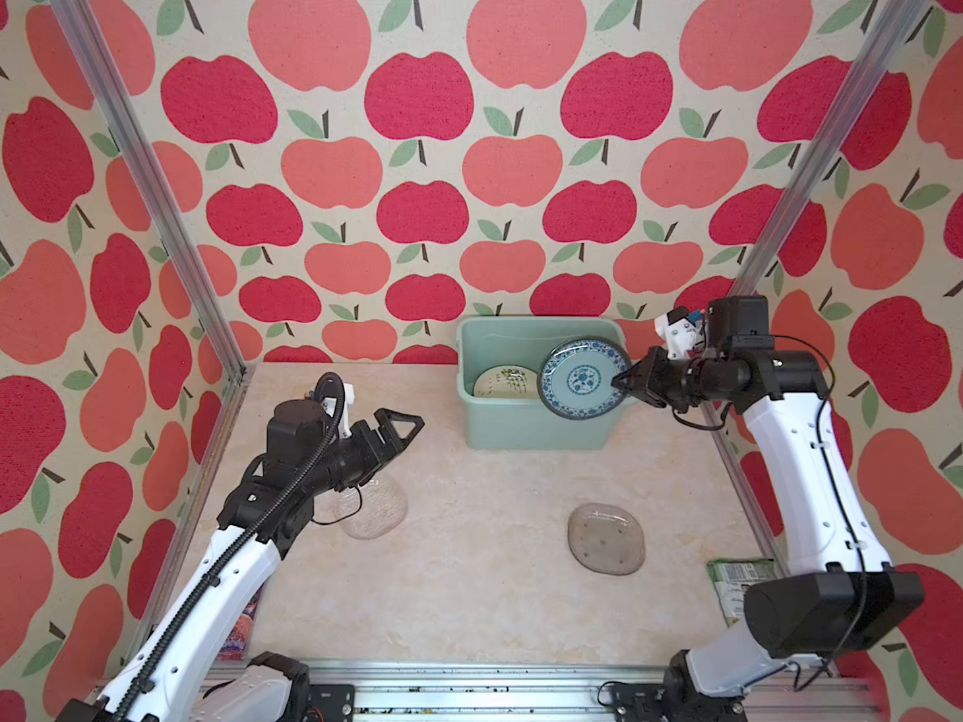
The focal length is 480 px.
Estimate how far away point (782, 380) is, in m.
0.504
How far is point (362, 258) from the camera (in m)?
1.047
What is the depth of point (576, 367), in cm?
80.1
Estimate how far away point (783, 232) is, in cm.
95.7
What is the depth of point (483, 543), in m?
0.940
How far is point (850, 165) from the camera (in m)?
0.811
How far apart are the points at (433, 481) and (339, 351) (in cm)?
44.2
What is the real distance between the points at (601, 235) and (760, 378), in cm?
60.3
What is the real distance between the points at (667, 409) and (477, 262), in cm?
55.3
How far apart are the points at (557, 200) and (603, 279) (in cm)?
22.2
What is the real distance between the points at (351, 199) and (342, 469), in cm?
59.6
